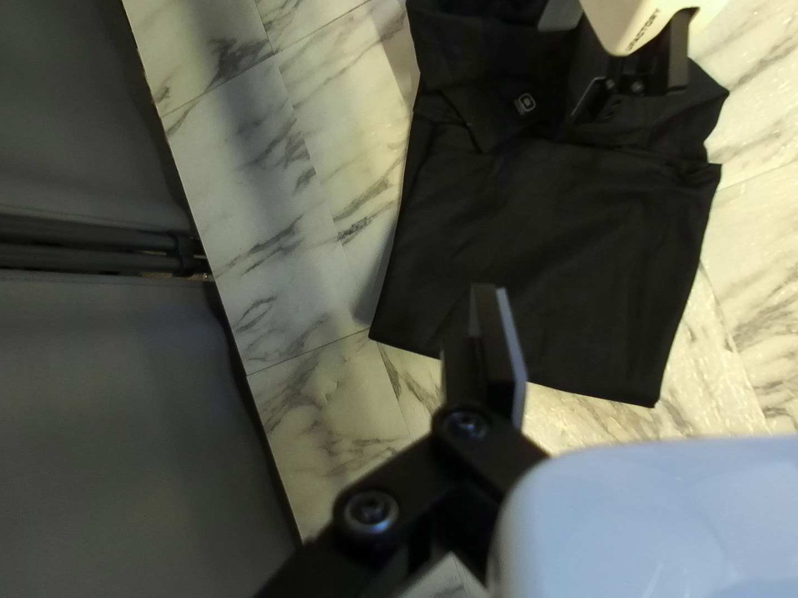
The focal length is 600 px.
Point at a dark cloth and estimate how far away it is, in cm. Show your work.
Pixel: (553, 212)
Edge pixels: (406, 162), (702, 235)
Size in pixels = sqrt((702 - 406)^2 + (235 - 162)^2) = 305 px
True size ≈ 27.4 cm
Distance from the camera = focal length * true size / size in pixels = 600 * 27.4 / 305 = 53.9 cm
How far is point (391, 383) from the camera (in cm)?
60.4
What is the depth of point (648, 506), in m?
0.069
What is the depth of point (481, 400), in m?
0.109
